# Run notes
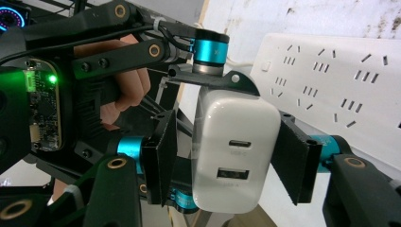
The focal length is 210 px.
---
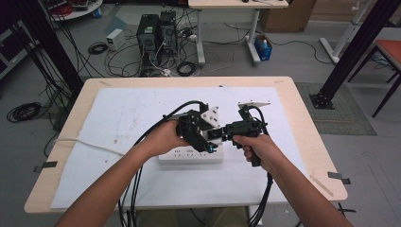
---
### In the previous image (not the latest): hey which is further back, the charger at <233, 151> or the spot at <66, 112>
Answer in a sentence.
Of the pair the charger at <233, 151> and the spot at <66, 112>, the one farther out is the spot at <66, 112>.

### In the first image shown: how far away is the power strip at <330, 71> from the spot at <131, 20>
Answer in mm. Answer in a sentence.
The vector from the spot at <131, 20> to the power strip at <330, 71> has a length of 187 mm.

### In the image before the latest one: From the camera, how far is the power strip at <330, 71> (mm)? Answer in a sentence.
The power strip at <330, 71> has a depth from the camera of 191 mm.

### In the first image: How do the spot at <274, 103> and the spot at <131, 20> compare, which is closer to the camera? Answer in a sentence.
Between the spot at <274, 103> and the spot at <131, 20>, the one more in the foreground is the spot at <131, 20>.

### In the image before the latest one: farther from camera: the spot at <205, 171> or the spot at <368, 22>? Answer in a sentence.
Of the spot at <205, 171> and the spot at <368, 22>, the more remote from the camera is the spot at <368, 22>.

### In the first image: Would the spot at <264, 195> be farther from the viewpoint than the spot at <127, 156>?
Yes.

